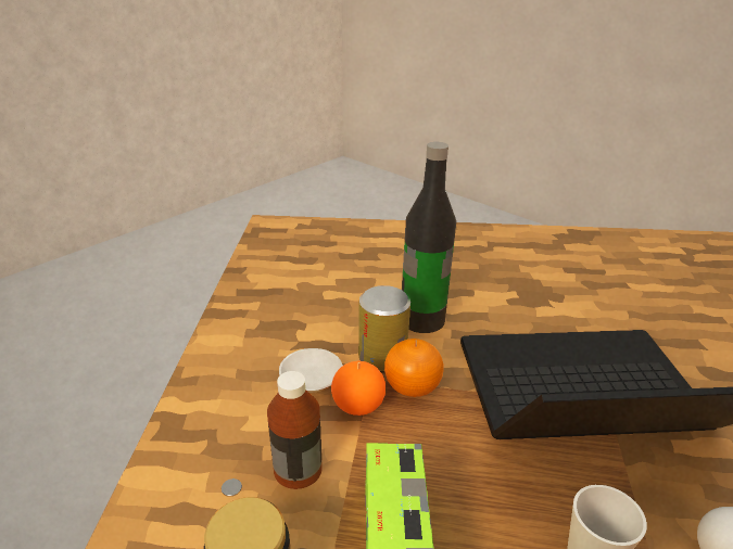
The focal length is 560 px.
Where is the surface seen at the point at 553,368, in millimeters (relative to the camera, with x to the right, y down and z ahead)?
(275, 139, 829)

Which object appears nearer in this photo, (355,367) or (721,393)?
(721,393)

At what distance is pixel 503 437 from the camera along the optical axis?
72.3 cm

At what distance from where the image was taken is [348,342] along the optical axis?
2.933 ft

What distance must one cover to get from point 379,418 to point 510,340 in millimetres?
263

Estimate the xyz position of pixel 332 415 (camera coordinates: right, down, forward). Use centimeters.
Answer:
(-4.6, 19.1, 76.0)

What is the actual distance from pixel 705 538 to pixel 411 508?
305 millimetres

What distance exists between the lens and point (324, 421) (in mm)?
749

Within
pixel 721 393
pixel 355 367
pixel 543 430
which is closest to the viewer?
pixel 721 393

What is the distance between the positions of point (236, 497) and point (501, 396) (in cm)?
37.3

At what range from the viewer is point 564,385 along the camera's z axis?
2.617ft

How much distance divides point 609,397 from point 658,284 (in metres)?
0.590

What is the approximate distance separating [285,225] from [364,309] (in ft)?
1.665

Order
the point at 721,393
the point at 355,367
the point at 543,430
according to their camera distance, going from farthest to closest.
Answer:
the point at 355,367 > the point at 543,430 > the point at 721,393

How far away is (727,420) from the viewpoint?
69.6cm

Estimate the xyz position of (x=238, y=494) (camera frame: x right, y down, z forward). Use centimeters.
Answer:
(-15.0, 25.7, 65.0)

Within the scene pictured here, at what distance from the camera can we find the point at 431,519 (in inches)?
24.66

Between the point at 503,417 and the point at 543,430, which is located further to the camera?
the point at 503,417

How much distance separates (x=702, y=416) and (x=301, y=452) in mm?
470

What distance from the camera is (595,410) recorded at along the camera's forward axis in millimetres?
602

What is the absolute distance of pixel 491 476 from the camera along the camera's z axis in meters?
0.677

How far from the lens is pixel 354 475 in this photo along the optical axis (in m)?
0.675
